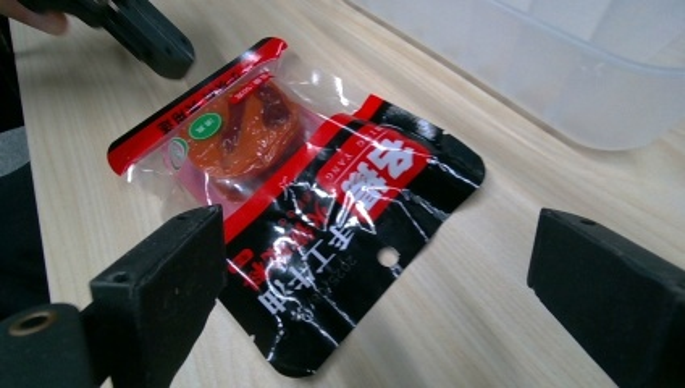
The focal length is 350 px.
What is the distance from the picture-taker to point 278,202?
152mm

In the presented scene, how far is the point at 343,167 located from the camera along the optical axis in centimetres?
15.5

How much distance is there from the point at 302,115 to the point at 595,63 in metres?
0.121

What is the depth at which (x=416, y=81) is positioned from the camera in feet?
0.627

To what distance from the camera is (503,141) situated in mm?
161

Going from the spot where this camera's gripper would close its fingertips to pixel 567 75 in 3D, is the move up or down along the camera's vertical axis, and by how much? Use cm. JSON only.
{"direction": "up", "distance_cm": 4.9}

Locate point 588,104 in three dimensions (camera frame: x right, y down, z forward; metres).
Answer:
(0.091, -0.033, 0.128)

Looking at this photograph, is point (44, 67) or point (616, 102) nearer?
point (616, 102)

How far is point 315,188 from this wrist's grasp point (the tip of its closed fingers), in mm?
46

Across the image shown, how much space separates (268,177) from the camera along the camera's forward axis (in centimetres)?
15.9

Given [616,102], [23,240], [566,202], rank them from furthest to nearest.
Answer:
1. [23,240]
2. [566,202]
3. [616,102]

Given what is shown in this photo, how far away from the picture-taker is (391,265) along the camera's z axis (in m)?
0.140

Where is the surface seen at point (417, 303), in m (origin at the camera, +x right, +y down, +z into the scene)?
(0.028, 0.041, 0.131)

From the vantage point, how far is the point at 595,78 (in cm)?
11.8

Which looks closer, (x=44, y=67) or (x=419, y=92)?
(x=419, y=92)

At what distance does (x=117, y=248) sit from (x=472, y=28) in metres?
0.193

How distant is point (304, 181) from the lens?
15.5 cm

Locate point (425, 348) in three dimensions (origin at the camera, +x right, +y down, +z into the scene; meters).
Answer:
(0.029, 0.054, 0.123)

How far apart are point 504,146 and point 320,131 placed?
85 mm

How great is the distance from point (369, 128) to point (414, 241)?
2.27 inches

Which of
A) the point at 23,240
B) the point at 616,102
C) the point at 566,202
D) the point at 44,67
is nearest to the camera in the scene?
the point at 616,102

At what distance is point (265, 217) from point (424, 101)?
0.101 meters

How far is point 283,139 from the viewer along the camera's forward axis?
6.58 inches

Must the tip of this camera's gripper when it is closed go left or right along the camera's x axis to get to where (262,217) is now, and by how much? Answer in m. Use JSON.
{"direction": "left", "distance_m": 0.043}

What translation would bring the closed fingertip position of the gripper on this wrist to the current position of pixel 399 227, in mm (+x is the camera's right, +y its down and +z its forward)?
(15, 7, 32)

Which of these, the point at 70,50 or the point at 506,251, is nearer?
the point at 506,251
